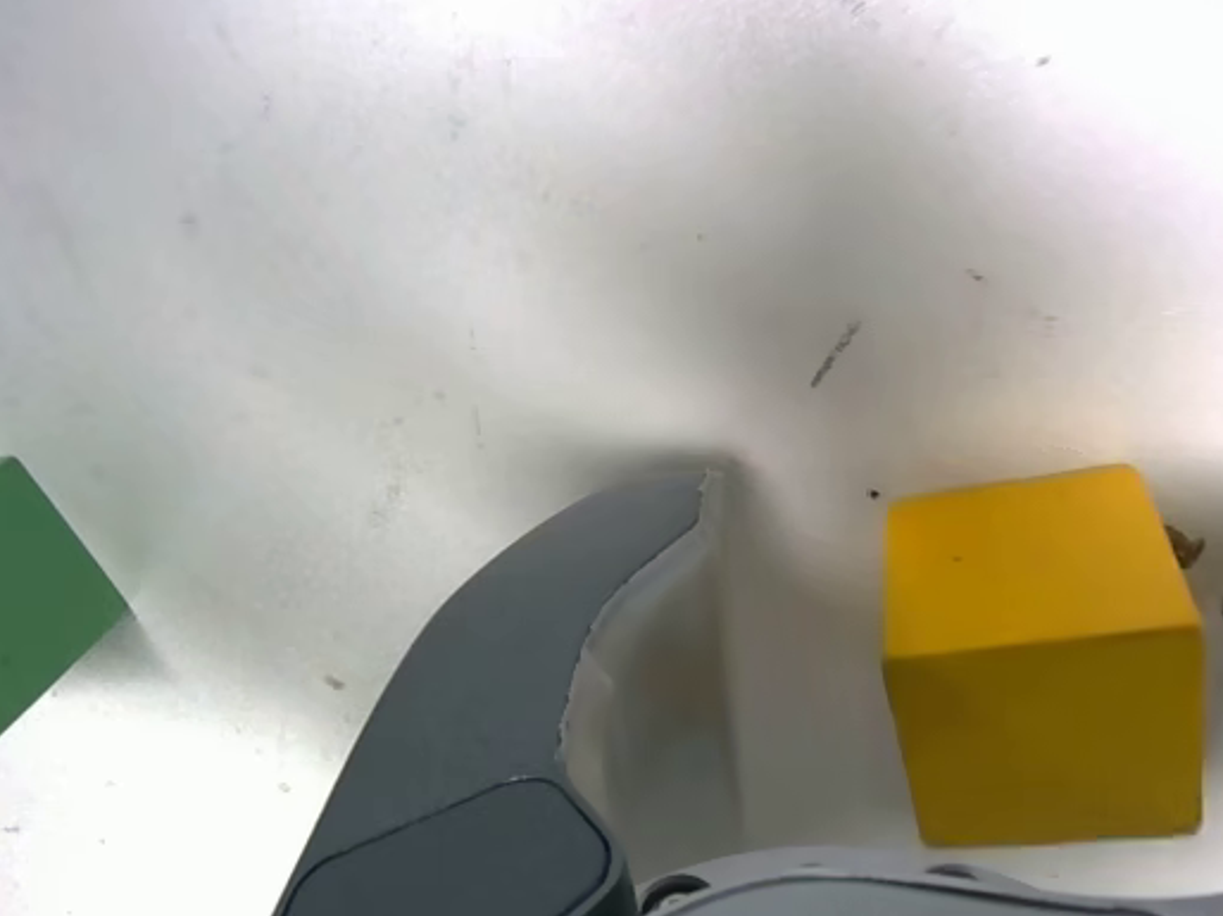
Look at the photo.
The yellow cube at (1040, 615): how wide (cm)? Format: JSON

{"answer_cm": 3.9}

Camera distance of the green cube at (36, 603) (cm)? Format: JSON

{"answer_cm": 18.1}

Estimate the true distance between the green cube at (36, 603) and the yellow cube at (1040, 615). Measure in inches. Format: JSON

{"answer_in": 7.3}

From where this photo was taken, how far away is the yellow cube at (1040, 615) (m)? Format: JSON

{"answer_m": 0.121}

